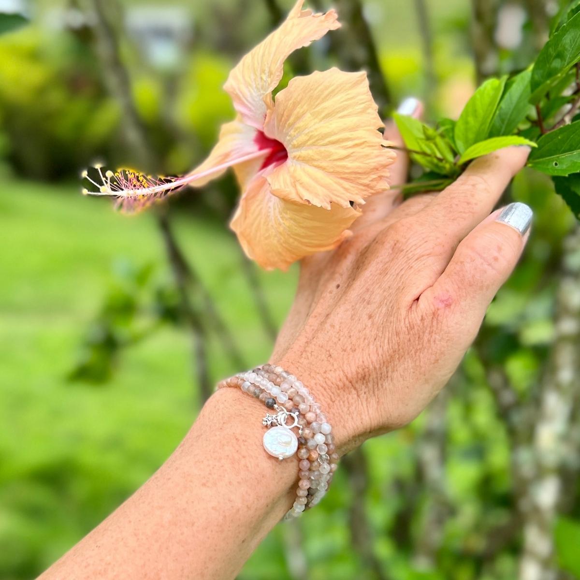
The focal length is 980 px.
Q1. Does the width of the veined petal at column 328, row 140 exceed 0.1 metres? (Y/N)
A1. N.

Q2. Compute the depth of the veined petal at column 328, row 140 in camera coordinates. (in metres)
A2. About 0.43 metres.

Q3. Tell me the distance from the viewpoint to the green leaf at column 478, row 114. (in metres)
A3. About 0.45 metres.

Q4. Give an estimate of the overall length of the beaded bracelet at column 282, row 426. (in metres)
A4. About 0.06 metres.

